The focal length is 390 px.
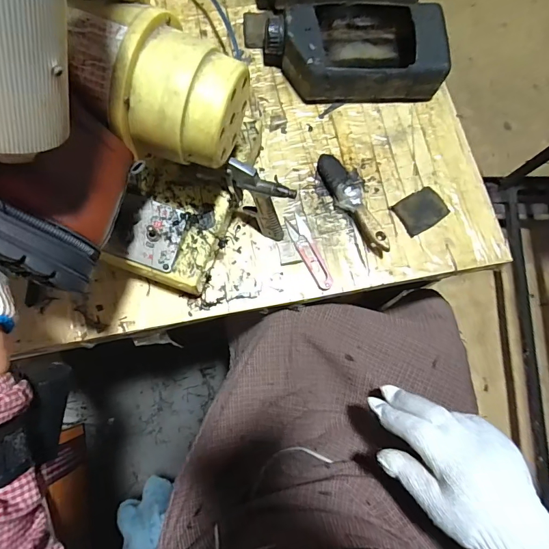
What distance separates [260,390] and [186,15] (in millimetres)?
528

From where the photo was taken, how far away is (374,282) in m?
0.476

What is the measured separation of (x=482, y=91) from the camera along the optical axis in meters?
1.196

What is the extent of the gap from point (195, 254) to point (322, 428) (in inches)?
9.76

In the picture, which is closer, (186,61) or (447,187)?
(186,61)

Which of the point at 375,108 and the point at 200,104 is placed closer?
the point at 200,104

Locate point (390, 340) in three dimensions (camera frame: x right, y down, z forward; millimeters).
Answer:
(142, 82, 494)

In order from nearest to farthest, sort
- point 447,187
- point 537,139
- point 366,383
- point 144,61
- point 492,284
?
point 144,61 < point 366,383 < point 447,187 < point 492,284 < point 537,139

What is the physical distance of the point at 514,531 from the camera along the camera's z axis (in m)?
0.306

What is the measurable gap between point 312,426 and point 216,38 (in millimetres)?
535

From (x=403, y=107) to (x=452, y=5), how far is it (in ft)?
4.599

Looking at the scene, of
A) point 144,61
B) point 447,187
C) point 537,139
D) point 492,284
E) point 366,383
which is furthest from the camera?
point 537,139

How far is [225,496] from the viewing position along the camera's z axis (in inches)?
15.58

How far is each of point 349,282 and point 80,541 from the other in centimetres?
77.7

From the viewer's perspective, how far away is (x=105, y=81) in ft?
0.936

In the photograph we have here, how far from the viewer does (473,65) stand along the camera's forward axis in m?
1.232

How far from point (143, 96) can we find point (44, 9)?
125 millimetres

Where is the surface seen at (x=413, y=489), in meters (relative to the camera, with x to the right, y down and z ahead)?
(0.119, 0.186, 0.345)

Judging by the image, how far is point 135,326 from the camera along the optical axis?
0.446 m

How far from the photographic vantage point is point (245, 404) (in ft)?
1.463

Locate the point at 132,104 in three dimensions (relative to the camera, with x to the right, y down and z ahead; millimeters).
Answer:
(-112, -133, 300)

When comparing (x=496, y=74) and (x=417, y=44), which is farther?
(x=496, y=74)

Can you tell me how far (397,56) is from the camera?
1.823 feet
